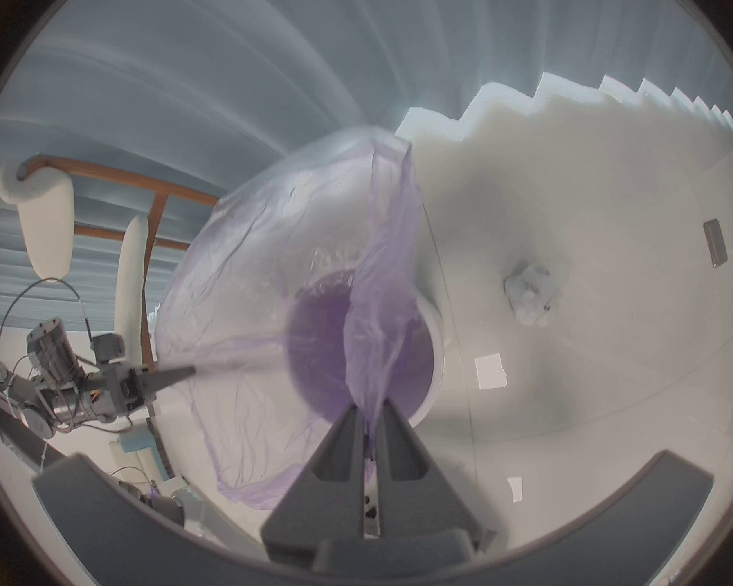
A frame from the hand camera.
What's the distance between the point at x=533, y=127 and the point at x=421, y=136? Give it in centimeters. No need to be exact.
About 29 centimeters.
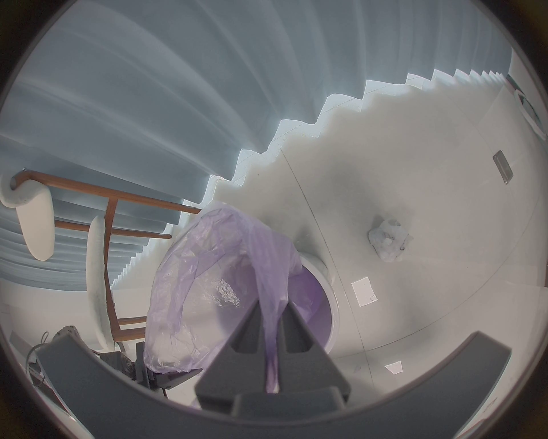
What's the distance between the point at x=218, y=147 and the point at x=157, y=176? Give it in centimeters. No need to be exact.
About 25 centimeters.
